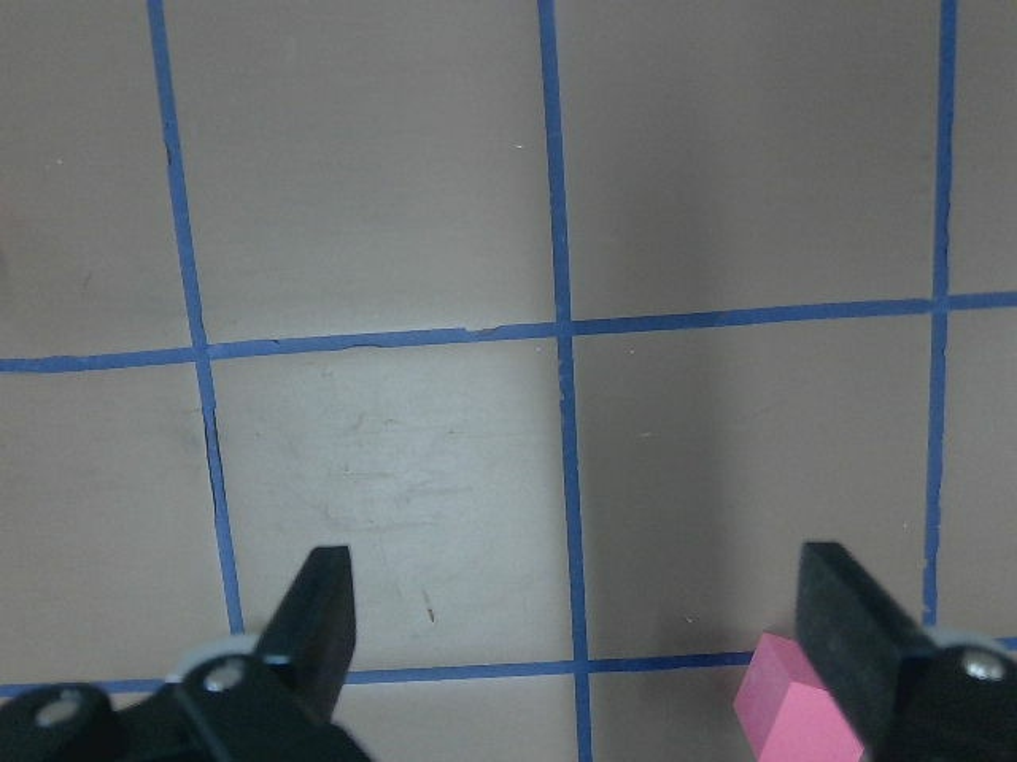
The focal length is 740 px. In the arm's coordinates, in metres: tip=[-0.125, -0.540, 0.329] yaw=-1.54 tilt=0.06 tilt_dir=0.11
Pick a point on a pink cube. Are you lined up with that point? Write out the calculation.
Pink cube: pixel (792, 721)
Going straight down, the gripper lands at: (553, 365)
Gap right in the image ≈ 0.142 m
Gap up in the image ≈ -0.212 m
Image right, in the arm's axes = (cos(yaw), sin(yaw)) = (cos(-1.54), sin(-1.54)) = (0.031, -1.000)
Image up, in the arm's axes = (-sin(yaw), cos(yaw)) = (1.000, 0.031)
Move = gap right × image right + gap up × image up = 0.142 × (0.031, -1.000) + (-0.212) × (1.000, 0.031) = (-0.208, -0.149) m
Target = tip + move = (-0.125, -0.540) + (-0.208, -0.149) = (-0.333, -0.689) m
Length of the move = √((-0.208)² + (-0.149)²) = 0.256 m
Lined up (within 0.02 m)? 0.256 ≥ 0.02, so no
